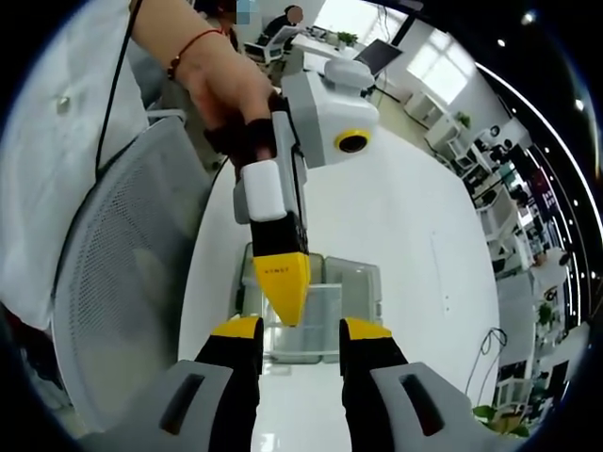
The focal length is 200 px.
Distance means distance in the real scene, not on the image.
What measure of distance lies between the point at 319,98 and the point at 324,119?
0.014 metres

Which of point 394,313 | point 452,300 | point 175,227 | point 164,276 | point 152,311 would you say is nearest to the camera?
point 152,311

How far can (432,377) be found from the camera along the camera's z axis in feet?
0.141

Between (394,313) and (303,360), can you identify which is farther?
(394,313)

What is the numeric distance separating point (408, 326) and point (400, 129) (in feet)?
11.477

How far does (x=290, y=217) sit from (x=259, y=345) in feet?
0.222

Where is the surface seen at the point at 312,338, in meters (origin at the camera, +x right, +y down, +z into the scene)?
(0.014, 0.157, 0.257)

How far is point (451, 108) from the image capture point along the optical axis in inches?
124.05

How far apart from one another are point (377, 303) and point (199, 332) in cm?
29.1

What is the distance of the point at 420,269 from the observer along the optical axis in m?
0.428

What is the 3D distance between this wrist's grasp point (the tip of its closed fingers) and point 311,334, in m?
0.165

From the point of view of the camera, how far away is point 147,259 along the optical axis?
20.6 centimetres

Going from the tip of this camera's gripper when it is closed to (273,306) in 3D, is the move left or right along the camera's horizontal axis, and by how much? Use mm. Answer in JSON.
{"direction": "left", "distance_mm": 21}

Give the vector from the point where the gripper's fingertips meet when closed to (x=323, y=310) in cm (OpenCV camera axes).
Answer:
(2.6, 5.3, 14.3)

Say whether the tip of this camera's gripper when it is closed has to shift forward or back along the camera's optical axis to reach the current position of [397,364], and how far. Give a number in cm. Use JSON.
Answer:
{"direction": "back", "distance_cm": 6.9}

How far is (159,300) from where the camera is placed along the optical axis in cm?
21.8

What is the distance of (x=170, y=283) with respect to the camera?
0.803 ft

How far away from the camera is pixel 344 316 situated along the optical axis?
29.1 centimetres

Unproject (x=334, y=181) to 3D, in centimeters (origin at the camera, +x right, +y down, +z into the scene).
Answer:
(7.6, -11.4, 45.2)

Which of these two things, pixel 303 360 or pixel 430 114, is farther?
pixel 430 114

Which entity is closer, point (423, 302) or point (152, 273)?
point (152, 273)

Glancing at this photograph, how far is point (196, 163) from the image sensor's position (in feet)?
0.936

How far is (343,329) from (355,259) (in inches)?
11.44

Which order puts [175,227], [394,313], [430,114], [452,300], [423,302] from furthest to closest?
[430,114] > [452,300] > [423,302] > [394,313] > [175,227]

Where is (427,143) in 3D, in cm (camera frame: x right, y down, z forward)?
(247.0, -171.1, 310.7)

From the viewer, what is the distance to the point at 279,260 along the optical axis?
4.20 inches

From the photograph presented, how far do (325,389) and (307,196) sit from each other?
36.4 centimetres
